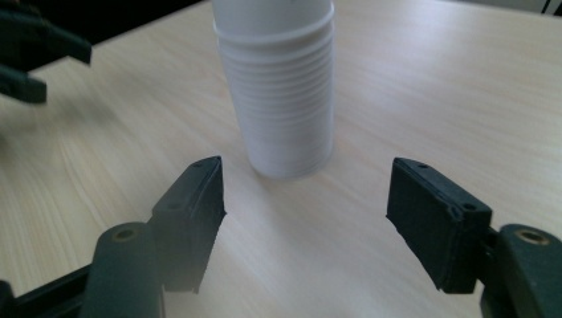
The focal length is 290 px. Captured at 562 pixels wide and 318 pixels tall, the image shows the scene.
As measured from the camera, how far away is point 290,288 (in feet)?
0.547

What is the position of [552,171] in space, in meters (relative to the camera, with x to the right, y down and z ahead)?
(0.190, 0.009, 0.200)

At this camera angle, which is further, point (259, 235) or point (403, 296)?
point (259, 235)

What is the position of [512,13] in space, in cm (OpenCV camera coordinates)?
(29.6, -18.5, 36.6)

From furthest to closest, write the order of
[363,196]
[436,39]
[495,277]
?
[436,39]
[363,196]
[495,277]

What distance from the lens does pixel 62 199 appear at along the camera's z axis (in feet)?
0.768

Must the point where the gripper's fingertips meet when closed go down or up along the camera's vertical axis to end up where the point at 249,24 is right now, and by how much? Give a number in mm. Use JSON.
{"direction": "up", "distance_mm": 73}

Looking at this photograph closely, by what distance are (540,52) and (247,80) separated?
33.0 cm

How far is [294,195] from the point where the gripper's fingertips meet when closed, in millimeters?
100

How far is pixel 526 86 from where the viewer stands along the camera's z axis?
265mm

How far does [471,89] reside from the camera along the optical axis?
0.271 m

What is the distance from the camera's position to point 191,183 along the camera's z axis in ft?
0.268

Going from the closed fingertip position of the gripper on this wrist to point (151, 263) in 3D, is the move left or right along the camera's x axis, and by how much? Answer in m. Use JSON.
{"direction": "left", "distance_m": 0.034}

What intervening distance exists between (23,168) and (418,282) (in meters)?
0.339

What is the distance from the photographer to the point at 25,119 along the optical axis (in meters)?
0.323

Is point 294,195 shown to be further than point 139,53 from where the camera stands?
No

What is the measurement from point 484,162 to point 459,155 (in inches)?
0.67

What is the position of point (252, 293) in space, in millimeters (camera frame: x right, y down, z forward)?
(-16, 78, 167)

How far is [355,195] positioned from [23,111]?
1.268 feet

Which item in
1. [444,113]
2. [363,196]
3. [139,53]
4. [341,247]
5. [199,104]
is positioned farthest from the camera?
[139,53]

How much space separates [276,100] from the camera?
0.172 meters

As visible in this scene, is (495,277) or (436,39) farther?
(436,39)

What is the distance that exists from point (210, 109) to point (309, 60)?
16.1 cm

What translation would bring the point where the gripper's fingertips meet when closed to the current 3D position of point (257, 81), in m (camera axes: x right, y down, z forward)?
(-0.022, -0.050, 0.051)

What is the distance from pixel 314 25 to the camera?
5.94 inches

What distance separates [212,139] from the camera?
0.262 meters

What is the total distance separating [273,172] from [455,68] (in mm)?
227
